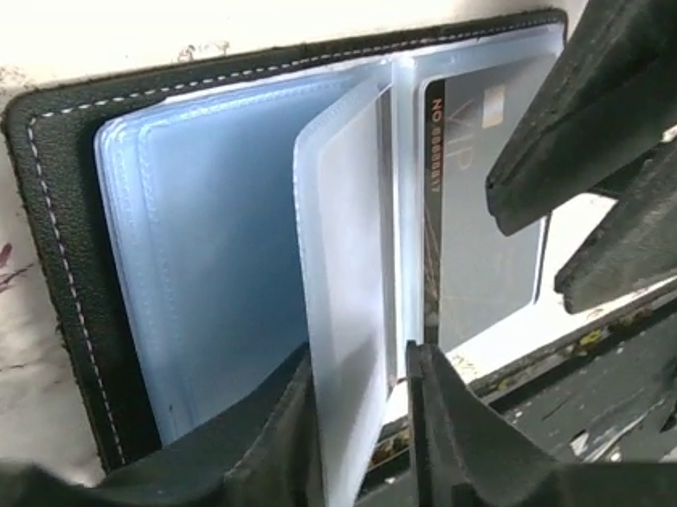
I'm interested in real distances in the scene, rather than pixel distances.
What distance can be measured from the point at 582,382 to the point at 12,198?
0.265m

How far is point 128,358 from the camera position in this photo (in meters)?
0.126

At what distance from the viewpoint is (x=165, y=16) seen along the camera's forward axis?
119mm

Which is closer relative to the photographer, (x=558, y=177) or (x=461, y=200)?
(x=558, y=177)

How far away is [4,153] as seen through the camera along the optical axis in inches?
4.33

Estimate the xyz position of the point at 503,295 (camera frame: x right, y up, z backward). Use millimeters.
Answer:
(56, -14, -208)

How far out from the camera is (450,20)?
0.163 meters

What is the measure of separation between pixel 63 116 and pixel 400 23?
0.271 feet

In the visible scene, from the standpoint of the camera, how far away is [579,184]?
0.476 ft

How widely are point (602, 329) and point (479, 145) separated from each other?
0.169m

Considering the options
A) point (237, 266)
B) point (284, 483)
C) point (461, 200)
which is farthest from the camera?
point (461, 200)

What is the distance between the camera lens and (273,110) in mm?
128

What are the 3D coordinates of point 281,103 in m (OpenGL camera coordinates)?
(-0.011, 0.030, -0.129)

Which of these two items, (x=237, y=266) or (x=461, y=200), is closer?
(x=237, y=266)

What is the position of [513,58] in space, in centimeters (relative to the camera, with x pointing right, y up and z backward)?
(4.8, 5.4, -17.3)

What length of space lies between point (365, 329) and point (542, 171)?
0.055m

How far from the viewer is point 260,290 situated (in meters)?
0.140

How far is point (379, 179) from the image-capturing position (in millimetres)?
148

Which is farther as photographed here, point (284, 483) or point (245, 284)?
point (245, 284)

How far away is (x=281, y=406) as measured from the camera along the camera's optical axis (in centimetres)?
10.0

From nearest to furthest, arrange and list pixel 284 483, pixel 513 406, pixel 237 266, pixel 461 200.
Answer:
pixel 284 483 → pixel 237 266 → pixel 461 200 → pixel 513 406

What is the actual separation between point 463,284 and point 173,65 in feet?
0.349

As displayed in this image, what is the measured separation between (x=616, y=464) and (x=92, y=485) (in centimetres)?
13.4
